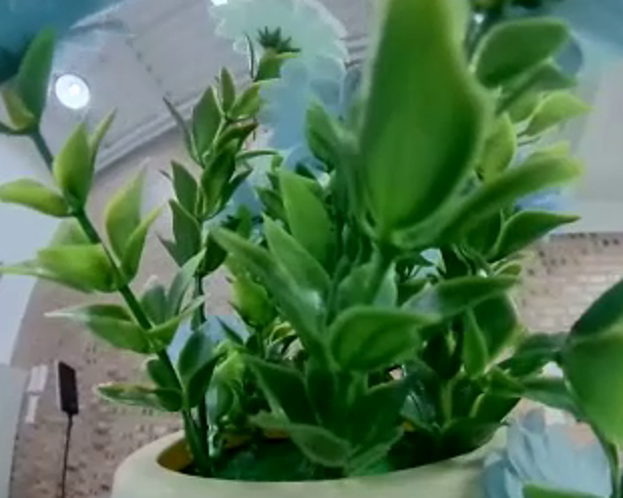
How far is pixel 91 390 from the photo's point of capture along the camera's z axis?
2249mm

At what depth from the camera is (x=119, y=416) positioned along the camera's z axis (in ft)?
6.45

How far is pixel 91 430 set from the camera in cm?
199.4

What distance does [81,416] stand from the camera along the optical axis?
2128 mm

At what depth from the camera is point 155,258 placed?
289.6 cm

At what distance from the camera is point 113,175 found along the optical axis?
4761mm

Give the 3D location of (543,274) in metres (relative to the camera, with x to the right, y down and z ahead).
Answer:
(1.344, 0.068, 1.528)

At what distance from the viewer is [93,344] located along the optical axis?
2577mm

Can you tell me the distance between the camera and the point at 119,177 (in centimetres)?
456.8

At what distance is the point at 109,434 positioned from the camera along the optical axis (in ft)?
6.23
